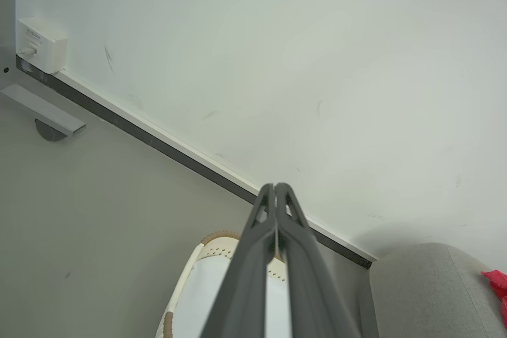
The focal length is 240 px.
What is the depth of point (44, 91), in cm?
56.8
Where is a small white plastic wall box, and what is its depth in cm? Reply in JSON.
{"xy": [41, 46], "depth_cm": 50.2}
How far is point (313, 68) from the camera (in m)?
0.503
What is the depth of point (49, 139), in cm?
51.6
